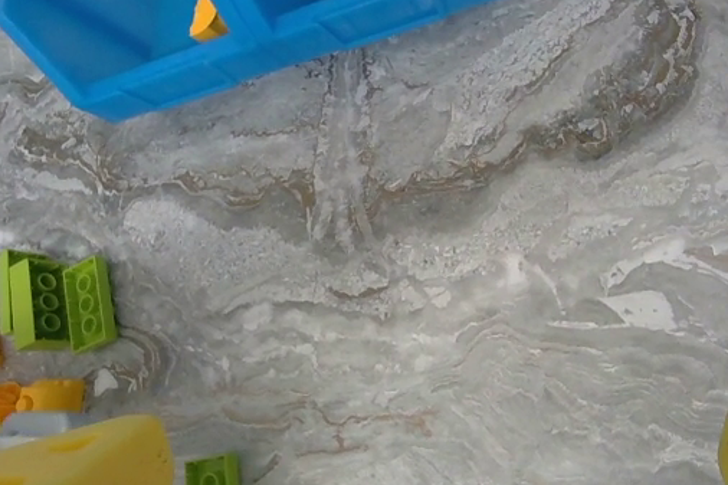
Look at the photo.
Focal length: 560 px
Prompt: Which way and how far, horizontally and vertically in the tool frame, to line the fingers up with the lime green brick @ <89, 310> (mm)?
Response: Move 249mm to the left and 153mm down.

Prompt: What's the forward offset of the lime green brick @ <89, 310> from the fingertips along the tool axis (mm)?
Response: Estimated 265mm.

